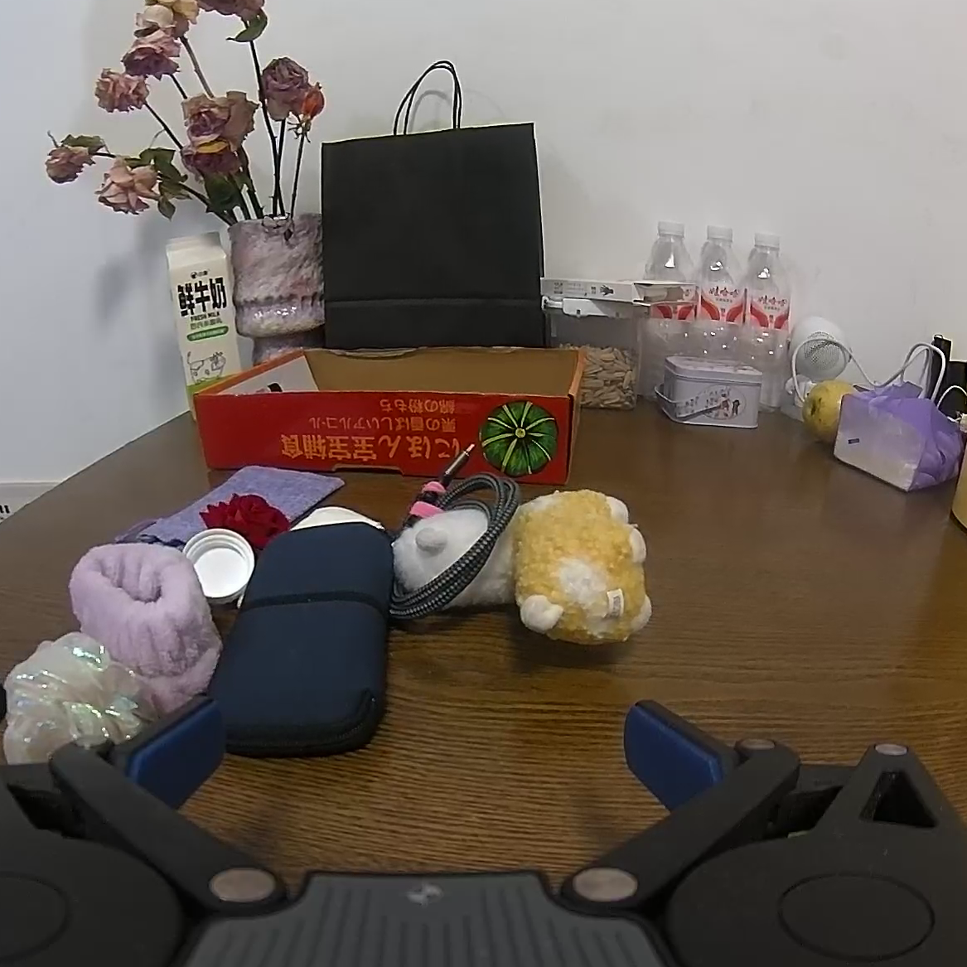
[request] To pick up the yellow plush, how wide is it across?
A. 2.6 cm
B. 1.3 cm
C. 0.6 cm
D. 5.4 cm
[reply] D.
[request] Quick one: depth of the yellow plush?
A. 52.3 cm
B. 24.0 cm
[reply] B.
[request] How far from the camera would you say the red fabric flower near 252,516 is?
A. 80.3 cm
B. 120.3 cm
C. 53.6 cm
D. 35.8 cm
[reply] D.
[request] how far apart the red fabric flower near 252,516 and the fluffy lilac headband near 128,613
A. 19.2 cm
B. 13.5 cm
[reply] B.
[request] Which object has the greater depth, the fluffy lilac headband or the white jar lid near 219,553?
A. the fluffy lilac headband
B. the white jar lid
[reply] B.
